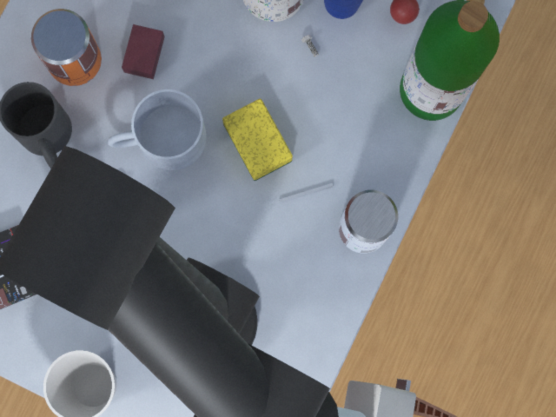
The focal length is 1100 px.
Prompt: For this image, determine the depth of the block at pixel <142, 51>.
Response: around 4.8 feet

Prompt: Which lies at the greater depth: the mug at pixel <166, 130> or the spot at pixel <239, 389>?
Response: the mug at pixel <166, 130>

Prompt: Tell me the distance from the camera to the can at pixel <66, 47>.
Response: around 4.5 feet

